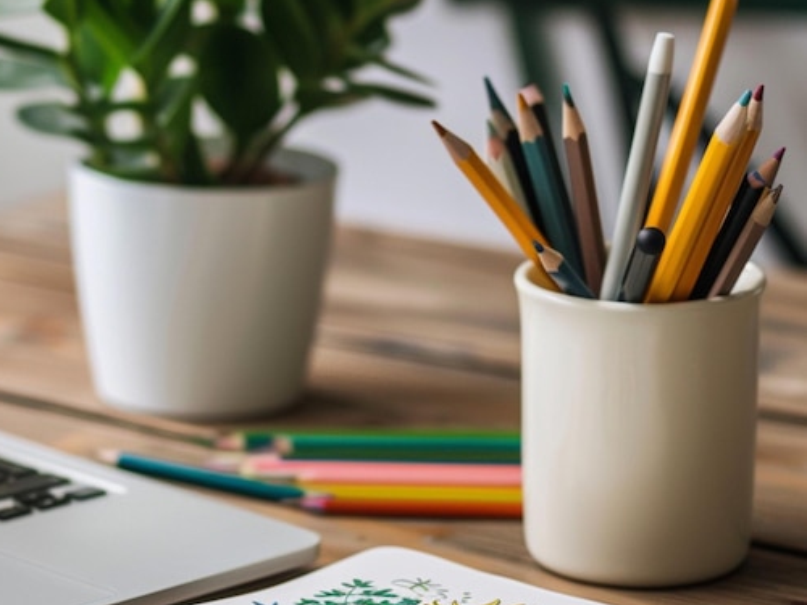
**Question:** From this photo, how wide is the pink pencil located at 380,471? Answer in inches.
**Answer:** roughly 0.3 in

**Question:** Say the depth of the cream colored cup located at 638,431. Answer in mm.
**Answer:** That's 928 mm.

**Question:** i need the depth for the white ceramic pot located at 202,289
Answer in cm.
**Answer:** Looks like 112.4 cm.

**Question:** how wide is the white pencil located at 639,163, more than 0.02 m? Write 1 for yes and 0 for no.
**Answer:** 0

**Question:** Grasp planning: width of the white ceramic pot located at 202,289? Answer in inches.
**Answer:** That'd be about 4.6 in.

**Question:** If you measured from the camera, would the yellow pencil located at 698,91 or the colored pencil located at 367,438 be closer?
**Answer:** It looks like the yellow pencil is nearer.

